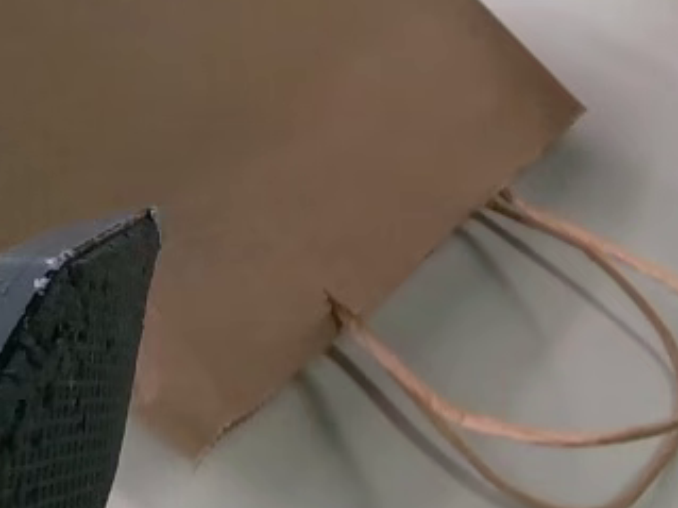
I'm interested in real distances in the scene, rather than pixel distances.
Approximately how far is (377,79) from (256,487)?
13.8cm

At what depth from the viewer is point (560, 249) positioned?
0.930 feet

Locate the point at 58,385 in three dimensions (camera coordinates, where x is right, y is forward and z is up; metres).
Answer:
(-0.024, 0.074, -0.011)

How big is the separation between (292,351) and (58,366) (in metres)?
0.155

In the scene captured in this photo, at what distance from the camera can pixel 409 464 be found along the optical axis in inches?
9.26

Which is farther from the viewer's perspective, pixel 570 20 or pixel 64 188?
pixel 570 20

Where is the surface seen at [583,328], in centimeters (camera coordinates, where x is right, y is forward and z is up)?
(7.7, 26.4, -2.3)

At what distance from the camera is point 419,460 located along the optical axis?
0.775 ft

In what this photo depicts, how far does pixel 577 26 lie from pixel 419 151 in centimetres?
14.0

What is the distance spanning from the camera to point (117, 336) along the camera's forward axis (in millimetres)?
90

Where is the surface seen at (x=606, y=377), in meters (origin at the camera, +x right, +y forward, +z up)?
(0.081, 0.253, -0.037)

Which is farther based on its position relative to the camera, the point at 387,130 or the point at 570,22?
the point at 570,22

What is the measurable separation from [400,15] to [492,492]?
167 mm

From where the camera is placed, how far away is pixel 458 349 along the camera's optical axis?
25.8 centimetres

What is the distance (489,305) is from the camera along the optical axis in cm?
26.9

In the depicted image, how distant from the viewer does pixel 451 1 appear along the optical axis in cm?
31.1

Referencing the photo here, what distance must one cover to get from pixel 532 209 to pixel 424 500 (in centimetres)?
10.9

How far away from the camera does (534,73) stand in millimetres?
309

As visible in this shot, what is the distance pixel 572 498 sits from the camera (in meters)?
0.230

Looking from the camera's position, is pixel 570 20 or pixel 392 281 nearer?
pixel 392 281

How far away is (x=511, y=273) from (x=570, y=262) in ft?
0.071
